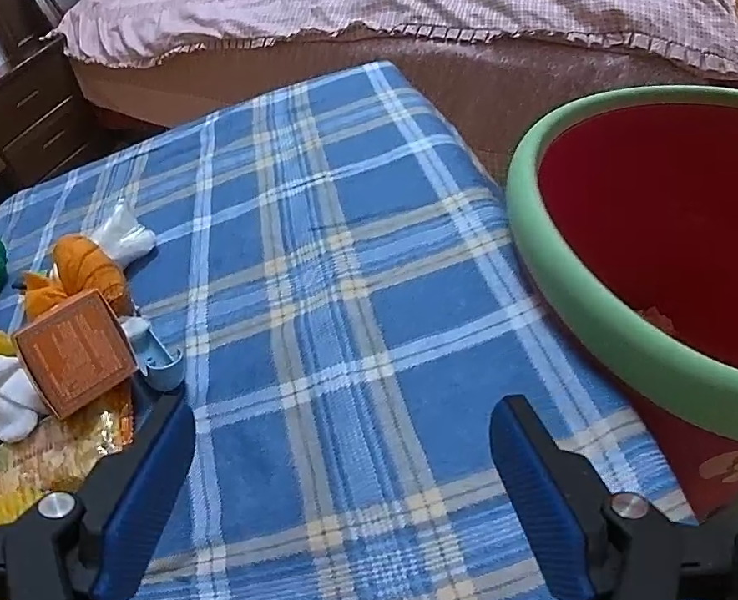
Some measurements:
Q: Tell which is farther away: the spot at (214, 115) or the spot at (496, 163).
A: spot at (496, 163)
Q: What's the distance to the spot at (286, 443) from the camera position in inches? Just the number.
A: 8.1
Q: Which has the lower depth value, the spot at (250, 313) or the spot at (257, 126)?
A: spot at (250, 313)
